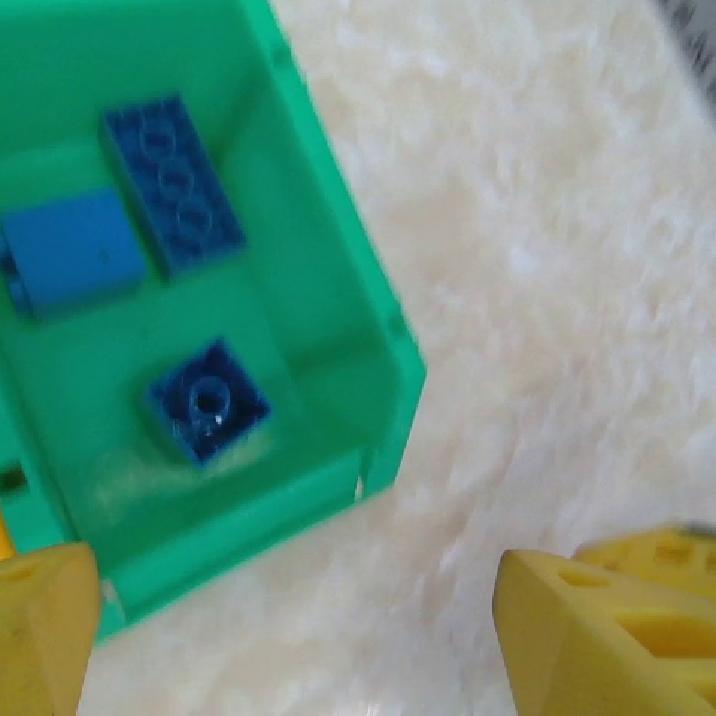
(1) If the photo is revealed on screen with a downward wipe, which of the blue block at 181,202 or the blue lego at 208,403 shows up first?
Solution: the blue block
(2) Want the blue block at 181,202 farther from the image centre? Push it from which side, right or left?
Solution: right
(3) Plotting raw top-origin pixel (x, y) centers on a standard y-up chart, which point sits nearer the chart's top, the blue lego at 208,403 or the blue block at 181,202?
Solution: the blue lego
